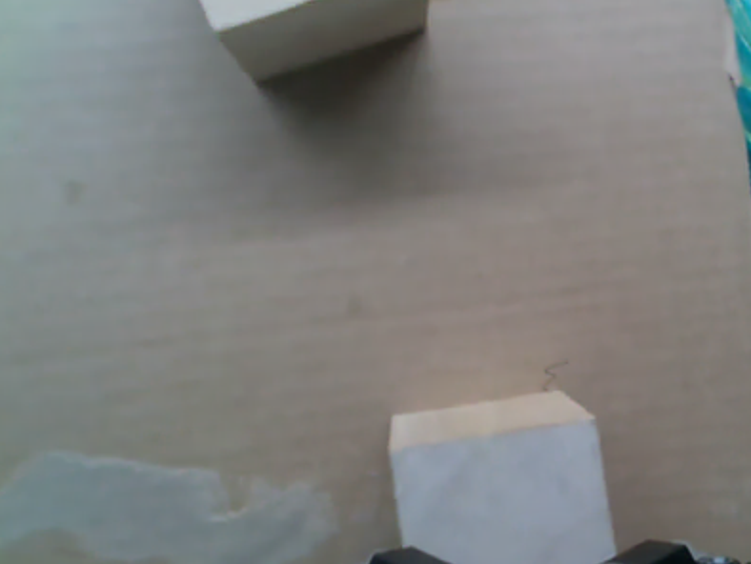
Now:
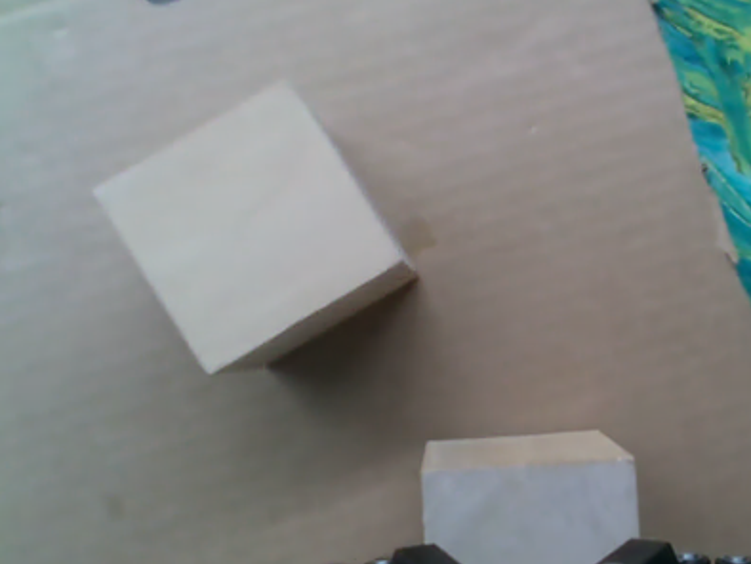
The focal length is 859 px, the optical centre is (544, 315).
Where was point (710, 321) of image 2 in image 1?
[702, 138]
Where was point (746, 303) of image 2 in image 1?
[739, 133]
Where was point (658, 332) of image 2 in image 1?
[651, 138]
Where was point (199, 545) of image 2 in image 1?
[156, 252]
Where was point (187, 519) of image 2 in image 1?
[149, 223]
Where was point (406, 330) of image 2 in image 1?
[406, 81]
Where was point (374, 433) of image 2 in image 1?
[355, 177]
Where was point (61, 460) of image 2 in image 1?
[26, 135]
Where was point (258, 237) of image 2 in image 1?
out of view
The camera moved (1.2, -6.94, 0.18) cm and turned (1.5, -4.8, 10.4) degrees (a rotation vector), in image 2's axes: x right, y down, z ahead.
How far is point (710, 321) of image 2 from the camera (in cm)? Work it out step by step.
Match in image 1: (702, 138)
Lens distortion: small
Corrected for the turn = (702, 138) rotated by (-1.5, 4.8, -10.4) degrees = (743, 126)
Parallax in y = 126 - 321 = -195 px
Pixels from centre = 126 - 315 = -189 px
Depth = (focal length * move down - pixels from centre * move ahead) / parallax = (859 * (-6.94) - (-189) * 0.18) / (-195) = (-5961.46 - (-34.02)) / (-195) = -5927.44 / (-195) = 30.4 cm
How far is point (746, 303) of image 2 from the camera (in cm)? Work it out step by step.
Match in image 1: (739, 133)
Lens distortion: small
Corrected for the turn = (739, 133) rotated by (-1.5, 4.8, -10.4) degrees = (780, 113)
Parallax in y = 113 - 303 = -190 px
Pixels from centre = 113 - 315 = -202 px
Depth = (focal length * move down - pixels from centre * move ahead) / parallax = (859 * (-6.94) - (-202) * 0.18) / (-190) = (-5961.46 - (-36.36)) / (-190) = -5925.1 / (-190) = 31.2 cm
